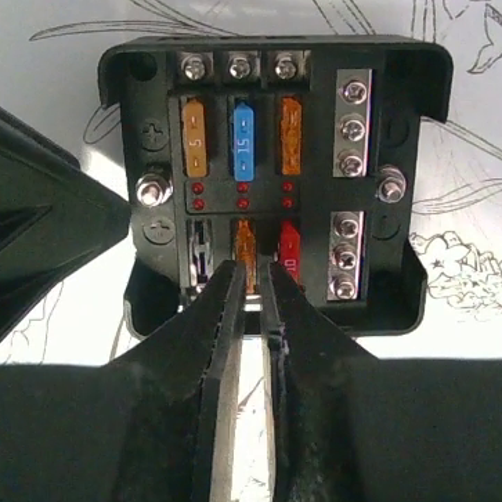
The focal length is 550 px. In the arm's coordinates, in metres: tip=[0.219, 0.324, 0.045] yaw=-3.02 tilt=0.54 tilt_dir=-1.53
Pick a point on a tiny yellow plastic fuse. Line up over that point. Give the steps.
Tiny yellow plastic fuse: at (245, 239)
Going straight down, the gripper lands at: (239, 256)
Offset right in the picture ≈ 0.002 m
Offset up in the picture ≈ 0.005 m
Picture right, in the arm's axes = (cos(yaw), sin(yaw)) = (cos(-3.02), sin(-3.02)) = (-0.993, -0.121)
Picture up, in the arm's axes = (-sin(yaw), cos(yaw)) = (0.121, -0.993)
Move = offset right × picture right + offset up × picture up = 0.002 × (-0.993, -0.121) + 0.005 × (0.121, -0.993) = (-0.001, -0.005) m
Target = tip + move = (0.219, 0.324) + (-0.001, -0.005) = (0.218, 0.319) m
Length of the move = √((-0.001)² + (-0.005)²) = 0.005 m
Lined up already (within 0.02 m)? 0.005 < 0.02, so yes
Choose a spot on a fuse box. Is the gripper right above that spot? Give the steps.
Fuse box: at (273, 145)
Going straight down, the gripper lands at: (239, 256)
Offset right in the picture ≈ 0.010 m
Offset up in the picture ≈ 0.032 m
Picture right, in the arm's axes = (cos(yaw), sin(yaw)) = (cos(-3.02), sin(-3.02)) = (-0.993, -0.121)
Picture up, in the arm's axes = (-sin(yaw), cos(yaw)) = (0.121, -0.993)
Move = offset right × picture right + offset up × picture up = 0.010 × (-0.993, -0.121) + 0.032 × (0.121, -0.993) = (-0.006, -0.033) m
Target = tip + move = (0.219, 0.324) + (-0.006, -0.033) = (0.213, 0.291) m
Length of the move = √((-0.006)² + (-0.033)²) = 0.034 m
Lined up (within 0.02 m)? 0.034 ≥ 0.02, so no
